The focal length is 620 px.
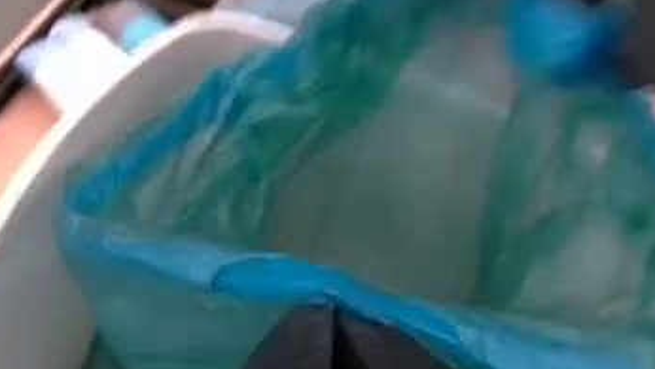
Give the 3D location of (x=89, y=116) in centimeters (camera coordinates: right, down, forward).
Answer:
(-7.9, -2.3, 20.0)

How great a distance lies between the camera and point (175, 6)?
2.367 feet

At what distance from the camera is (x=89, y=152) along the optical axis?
19.9cm

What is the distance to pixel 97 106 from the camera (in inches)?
7.97

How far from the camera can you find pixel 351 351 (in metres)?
0.085

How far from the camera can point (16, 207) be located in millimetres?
171

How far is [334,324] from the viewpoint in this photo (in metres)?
0.091

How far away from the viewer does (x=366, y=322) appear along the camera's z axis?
9.2 centimetres

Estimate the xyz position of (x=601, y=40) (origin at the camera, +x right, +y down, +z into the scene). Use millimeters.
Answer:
(58, -30, 136)

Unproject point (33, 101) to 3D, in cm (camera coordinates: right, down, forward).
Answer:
(-28.7, -8.1, 58.3)

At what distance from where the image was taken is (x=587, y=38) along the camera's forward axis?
0.136m

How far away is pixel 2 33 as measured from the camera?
196.7 centimetres
